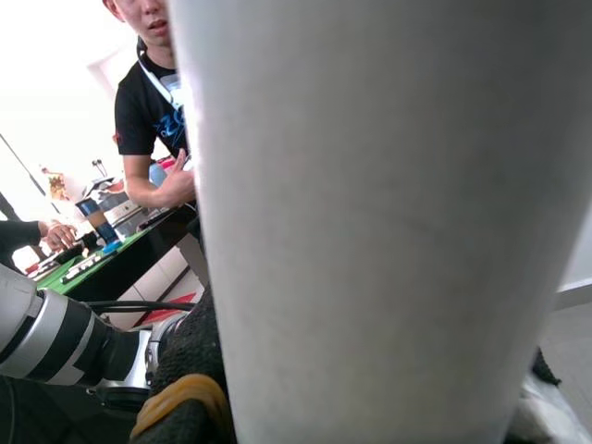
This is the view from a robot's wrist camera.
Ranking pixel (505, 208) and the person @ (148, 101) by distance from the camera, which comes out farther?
the person @ (148, 101)
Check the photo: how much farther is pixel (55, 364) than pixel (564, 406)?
22.3 centimeters
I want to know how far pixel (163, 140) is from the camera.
103.6 centimeters
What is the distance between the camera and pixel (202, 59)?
6.4 centimeters
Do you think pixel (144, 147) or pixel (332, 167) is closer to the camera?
pixel (332, 167)
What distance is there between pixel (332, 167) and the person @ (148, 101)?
106.5 centimeters
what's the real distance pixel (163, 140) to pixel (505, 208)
108.3 centimeters
